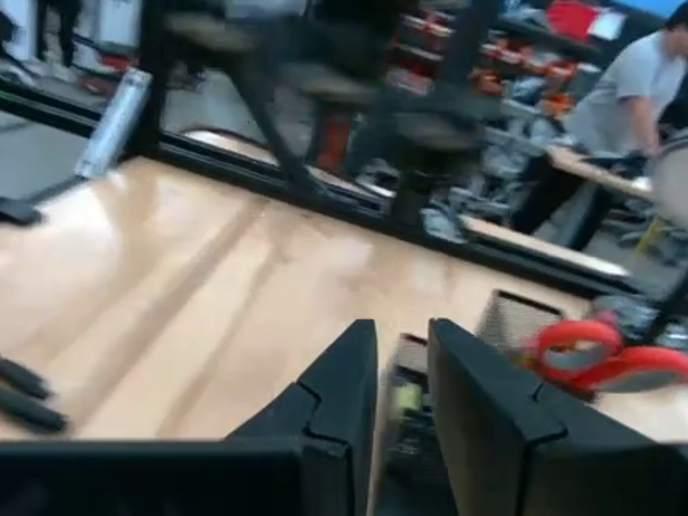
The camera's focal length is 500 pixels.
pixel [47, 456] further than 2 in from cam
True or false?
False
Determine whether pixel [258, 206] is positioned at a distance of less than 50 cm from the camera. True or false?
False
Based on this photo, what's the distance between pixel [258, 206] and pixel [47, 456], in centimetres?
59.0 cm
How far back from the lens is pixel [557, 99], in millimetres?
Close to 1972 mm.
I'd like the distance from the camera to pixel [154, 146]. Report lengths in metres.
Roughly 0.640 m.
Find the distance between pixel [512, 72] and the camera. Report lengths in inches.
About 76.7 in.
